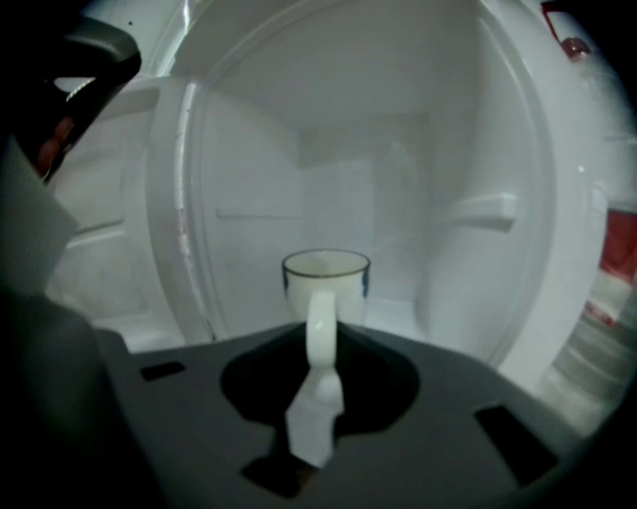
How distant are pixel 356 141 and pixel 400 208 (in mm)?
115

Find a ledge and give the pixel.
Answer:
[483,211]

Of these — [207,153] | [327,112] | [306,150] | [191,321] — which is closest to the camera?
[207,153]

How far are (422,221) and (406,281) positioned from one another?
0.295 ft

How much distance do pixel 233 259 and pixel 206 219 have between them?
57 millimetres

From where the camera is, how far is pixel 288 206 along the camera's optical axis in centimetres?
23.1

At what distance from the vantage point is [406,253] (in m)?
0.193

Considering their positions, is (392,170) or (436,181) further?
(392,170)

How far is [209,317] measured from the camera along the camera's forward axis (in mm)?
154

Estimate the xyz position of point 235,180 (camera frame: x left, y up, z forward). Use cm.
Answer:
(10.2, 8.4, 15.3)

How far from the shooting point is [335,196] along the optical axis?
0.221 metres

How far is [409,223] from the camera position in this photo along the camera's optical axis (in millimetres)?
182

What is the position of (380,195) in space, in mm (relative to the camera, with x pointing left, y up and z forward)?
(-81, 77, 192)

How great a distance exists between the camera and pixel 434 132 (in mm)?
132

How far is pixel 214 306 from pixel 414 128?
0.338m

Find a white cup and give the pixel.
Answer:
(326, 284)

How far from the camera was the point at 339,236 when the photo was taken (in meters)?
0.235

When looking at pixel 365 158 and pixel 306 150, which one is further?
pixel 306 150

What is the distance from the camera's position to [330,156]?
0.208 m
